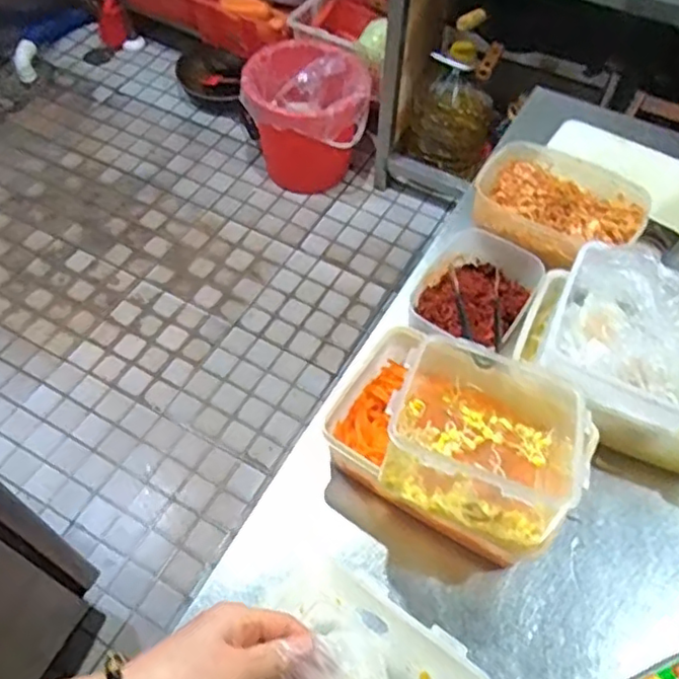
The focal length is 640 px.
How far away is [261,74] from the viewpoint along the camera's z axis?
5.795ft

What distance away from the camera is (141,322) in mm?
1631

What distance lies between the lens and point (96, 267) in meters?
1.75

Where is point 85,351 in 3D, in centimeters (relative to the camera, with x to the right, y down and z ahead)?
(-62.8, 2.9, 158.8)

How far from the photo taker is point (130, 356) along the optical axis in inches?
62.65

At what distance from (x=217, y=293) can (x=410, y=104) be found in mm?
720

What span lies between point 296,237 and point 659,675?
1.45 metres

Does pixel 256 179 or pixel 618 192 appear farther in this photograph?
pixel 256 179

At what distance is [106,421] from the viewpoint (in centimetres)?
147.9

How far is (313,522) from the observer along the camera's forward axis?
60.4 centimetres

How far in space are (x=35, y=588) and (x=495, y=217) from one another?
111.3 centimetres

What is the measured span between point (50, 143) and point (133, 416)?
3.455ft

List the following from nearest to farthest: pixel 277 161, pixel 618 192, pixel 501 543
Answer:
pixel 501 543, pixel 618 192, pixel 277 161

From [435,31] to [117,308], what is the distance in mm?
1063

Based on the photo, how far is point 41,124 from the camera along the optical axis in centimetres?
202.5

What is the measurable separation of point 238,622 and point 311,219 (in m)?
1.54

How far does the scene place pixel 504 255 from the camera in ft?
2.36

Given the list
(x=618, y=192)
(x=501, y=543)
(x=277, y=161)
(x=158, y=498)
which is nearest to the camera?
(x=501, y=543)

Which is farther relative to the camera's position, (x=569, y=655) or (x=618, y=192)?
(x=618, y=192)

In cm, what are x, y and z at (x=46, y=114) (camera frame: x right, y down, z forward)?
(-93.4, -71.6, 206.0)

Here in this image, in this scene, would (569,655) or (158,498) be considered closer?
(569,655)

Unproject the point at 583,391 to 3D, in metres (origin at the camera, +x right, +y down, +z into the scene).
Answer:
(0.217, 0.047, 0.575)

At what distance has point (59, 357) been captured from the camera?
1587mm
